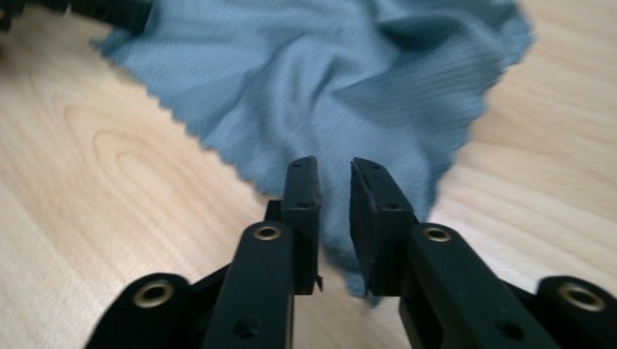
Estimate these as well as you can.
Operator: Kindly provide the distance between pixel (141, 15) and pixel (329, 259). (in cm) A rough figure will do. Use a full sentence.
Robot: In the real scene, pixel (141, 15) and pixel (329, 259) are separated by 19 centimeters, point to point.
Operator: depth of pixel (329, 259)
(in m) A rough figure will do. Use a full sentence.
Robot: The range from the camera to pixel (329, 259) is 0.12 meters.
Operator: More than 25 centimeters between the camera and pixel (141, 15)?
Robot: No.
